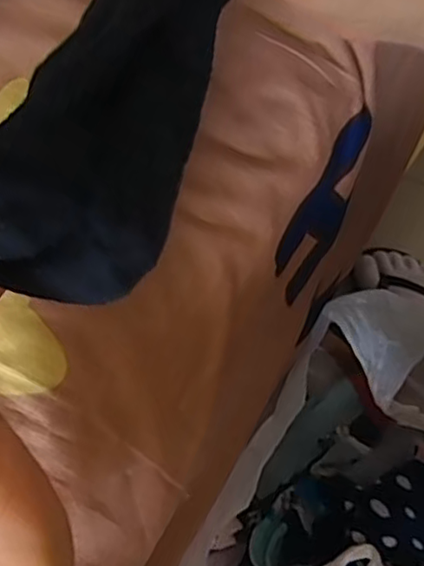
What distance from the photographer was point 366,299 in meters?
0.574

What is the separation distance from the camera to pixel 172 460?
306mm

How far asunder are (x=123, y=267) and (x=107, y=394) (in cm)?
10.0

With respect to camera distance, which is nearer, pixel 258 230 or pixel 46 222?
pixel 46 222

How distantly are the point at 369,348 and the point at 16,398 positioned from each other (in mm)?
384

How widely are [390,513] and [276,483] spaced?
0.116m

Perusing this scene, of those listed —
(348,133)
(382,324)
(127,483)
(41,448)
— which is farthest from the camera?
(382,324)

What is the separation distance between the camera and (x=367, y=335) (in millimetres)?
572

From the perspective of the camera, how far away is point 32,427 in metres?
0.261

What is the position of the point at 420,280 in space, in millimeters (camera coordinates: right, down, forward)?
(243, -3, 741)

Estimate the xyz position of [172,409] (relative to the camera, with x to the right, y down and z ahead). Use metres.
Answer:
(-0.018, 0.058, 0.298)

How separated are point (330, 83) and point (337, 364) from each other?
0.392 m

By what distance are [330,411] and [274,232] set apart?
0.349 metres

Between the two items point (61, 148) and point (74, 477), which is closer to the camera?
point (61, 148)

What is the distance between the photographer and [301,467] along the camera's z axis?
61.5 centimetres

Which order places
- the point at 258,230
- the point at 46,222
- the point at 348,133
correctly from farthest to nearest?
the point at 348,133
the point at 258,230
the point at 46,222

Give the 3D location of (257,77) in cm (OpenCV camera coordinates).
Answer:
(2.3, -10.6, 32.5)

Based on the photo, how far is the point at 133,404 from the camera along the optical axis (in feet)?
0.917

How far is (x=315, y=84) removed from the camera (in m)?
0.335

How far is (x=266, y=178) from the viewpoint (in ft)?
1.037

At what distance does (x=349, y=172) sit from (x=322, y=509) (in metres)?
0.346

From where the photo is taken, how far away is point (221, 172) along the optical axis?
0.308 metres
